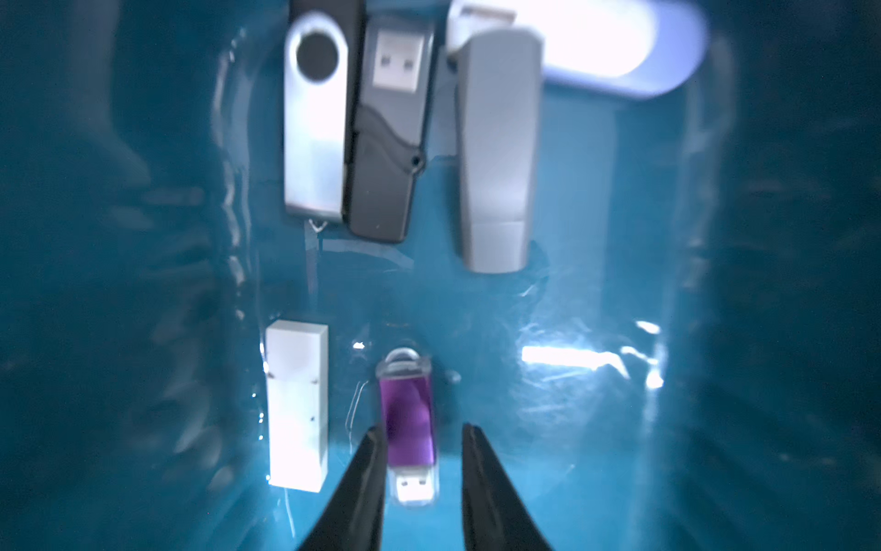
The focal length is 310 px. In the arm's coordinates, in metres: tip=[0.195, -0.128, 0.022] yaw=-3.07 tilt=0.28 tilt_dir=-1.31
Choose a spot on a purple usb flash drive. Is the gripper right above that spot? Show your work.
Purple usb flash drive: pixel (405, 370)
Where the gripper would land: (429, 435)
Gap right in the picture ~ -0.008 m
Gap up in the picture ~ 0.020 m
Picture right, in the arm's axes = (cos(yaw), sin(yaw)) = (cos(-3.07), sin(-3.07)) = (-0.997, -0.072)
Picture up, in the arm's axes = (-sin(yaw), cos(yaw)) = (0.072, -0.997)
Move = gap right * picture right + gap up * picture up = -0.008 * (-0.997, -0.072) + 0.020 * (0.072, -0.997) = (0.009, -0.019) m
Target = tip + move = (0.195, -0.128) + (0.009, -0.019) = (0.204, -0.147) m
Distance to move = sqrt(0.009**2 + (-0.019)**2) = 0.021 m
Lined up (within 0.02 m)? 0.021 >= 0.02, so no
